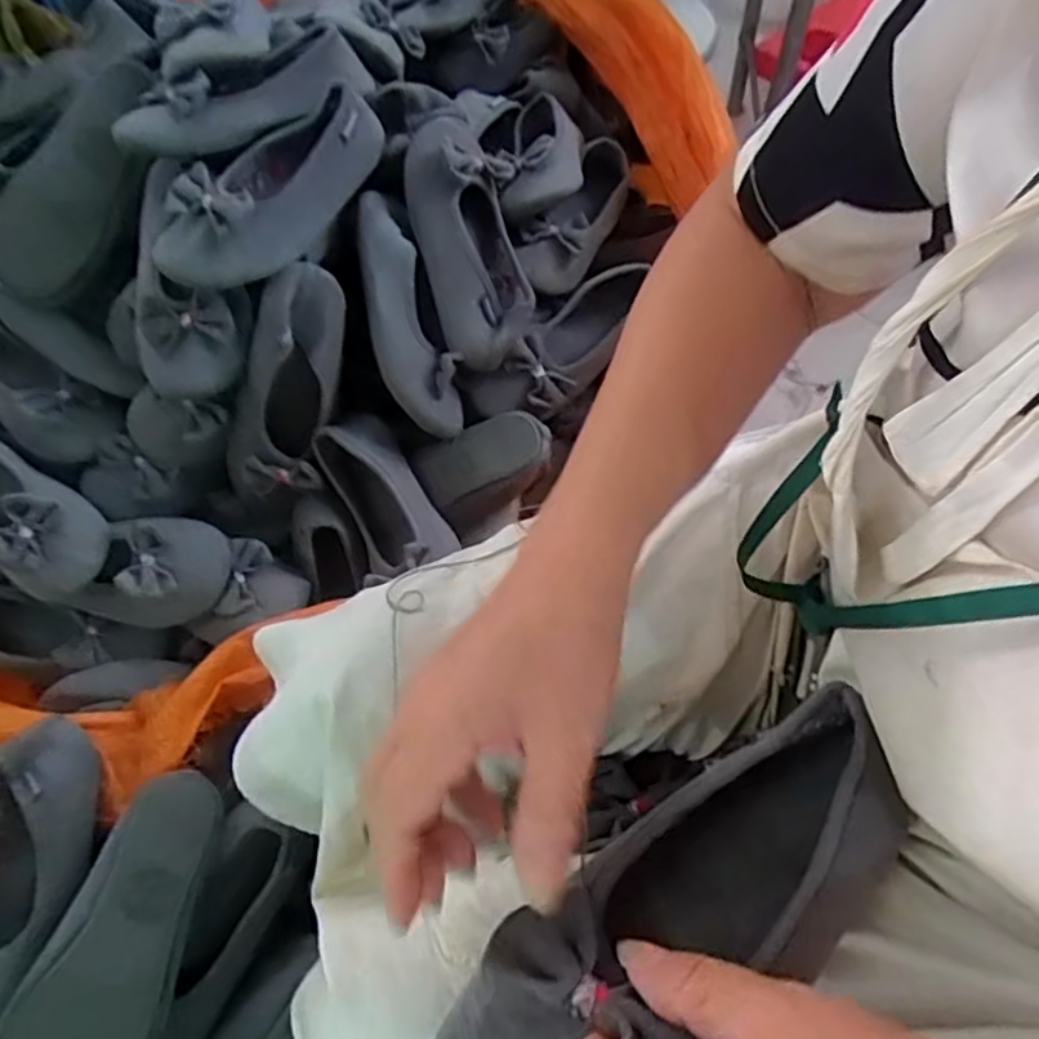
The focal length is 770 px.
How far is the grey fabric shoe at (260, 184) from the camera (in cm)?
71.4
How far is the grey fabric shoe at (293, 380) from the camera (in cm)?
71.9
